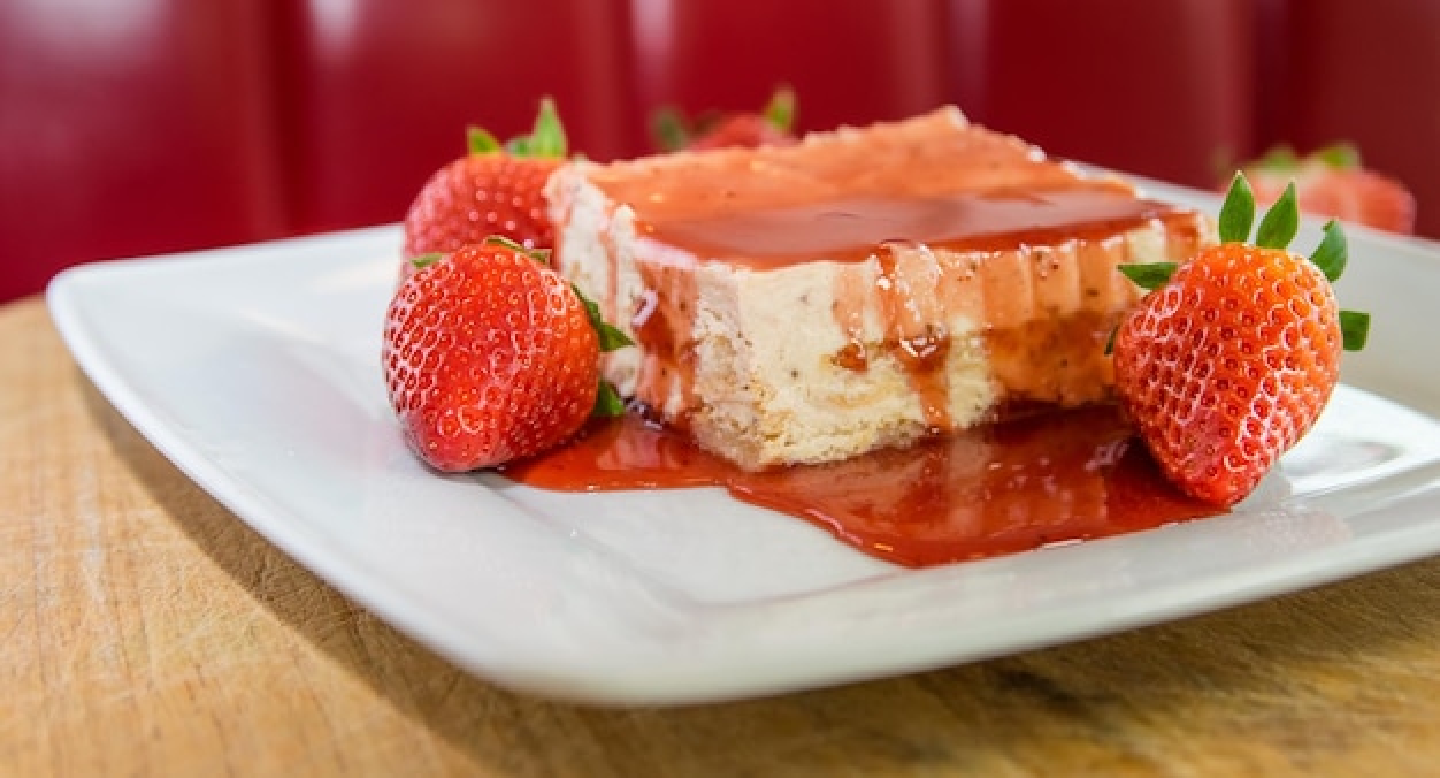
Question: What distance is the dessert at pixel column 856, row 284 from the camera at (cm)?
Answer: 37.3 cm.

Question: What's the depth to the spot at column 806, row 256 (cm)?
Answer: 37.1 cm.

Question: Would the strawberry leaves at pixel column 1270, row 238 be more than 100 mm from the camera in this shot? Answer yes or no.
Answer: Yes.

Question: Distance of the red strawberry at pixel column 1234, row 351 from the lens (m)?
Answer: 0.339 m.

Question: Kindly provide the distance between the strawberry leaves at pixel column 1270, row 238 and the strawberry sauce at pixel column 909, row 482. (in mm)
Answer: 63 mm.

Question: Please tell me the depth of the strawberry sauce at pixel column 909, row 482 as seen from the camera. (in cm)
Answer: 36.6 cm.

